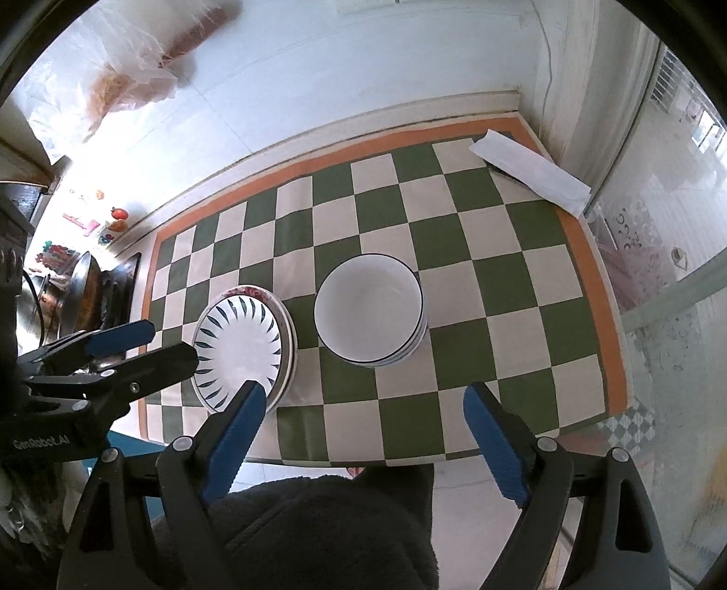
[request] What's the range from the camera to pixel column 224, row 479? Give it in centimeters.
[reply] 6.8
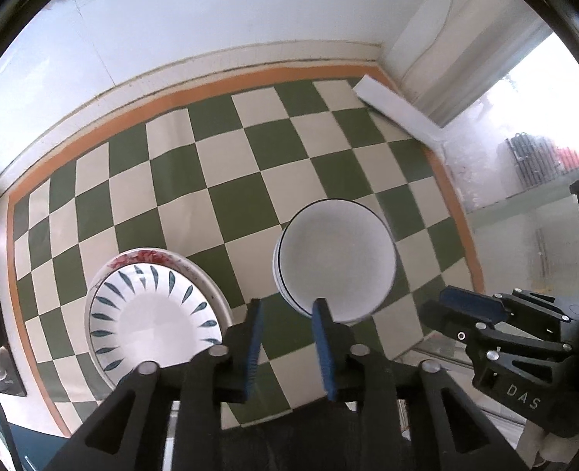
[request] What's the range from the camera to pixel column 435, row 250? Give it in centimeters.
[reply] 33.7
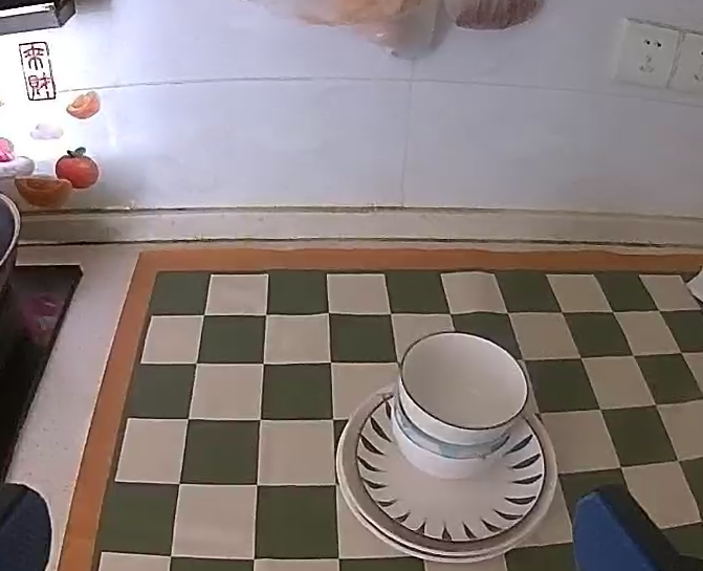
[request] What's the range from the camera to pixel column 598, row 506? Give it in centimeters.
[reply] 10.6
